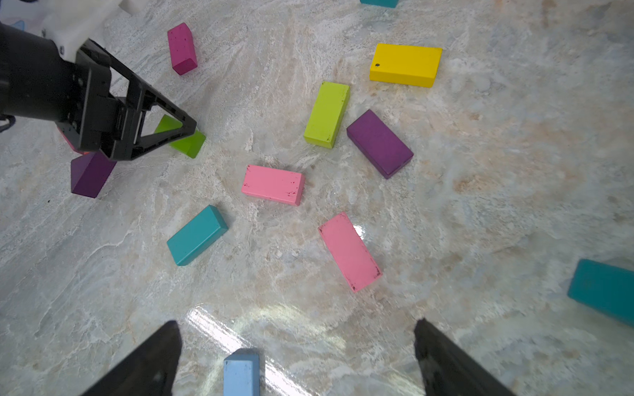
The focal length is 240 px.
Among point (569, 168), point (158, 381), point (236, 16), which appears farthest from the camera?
point (236, 16)

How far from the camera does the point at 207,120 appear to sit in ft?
0.935

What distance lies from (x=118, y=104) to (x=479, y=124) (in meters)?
0.310

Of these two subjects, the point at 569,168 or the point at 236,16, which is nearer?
the point at 569,168

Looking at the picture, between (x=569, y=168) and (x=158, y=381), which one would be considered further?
(x=569, y=168)

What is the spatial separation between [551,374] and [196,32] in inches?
19.33

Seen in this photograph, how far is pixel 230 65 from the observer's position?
0.297 meters

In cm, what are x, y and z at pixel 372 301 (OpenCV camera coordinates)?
(4.7, 8.4, 21.2)

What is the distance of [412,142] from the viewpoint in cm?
23.5

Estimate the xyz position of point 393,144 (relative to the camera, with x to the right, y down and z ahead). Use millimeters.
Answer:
(69, -46, 223)

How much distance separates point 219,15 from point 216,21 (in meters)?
0.010

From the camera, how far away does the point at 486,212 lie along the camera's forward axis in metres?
0.211

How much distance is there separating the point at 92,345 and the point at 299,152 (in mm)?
305

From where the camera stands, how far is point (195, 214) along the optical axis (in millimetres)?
261

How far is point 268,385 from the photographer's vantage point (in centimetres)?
21.1

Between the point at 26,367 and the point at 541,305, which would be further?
the point at 26,367

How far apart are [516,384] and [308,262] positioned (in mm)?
174

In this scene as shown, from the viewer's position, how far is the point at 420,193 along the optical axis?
0.224m

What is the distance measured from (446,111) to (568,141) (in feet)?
0.307

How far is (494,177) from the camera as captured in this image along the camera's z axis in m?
0.216

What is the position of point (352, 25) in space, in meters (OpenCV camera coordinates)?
(0.039, -0.184, 0.275)

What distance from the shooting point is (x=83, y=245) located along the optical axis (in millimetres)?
279

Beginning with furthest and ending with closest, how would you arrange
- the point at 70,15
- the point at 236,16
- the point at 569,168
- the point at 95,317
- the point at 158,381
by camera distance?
1. the point at 236,16
2. the point at 95,317
3. the point at 569,168
4. the point at 70,15
5. the point at 158,381
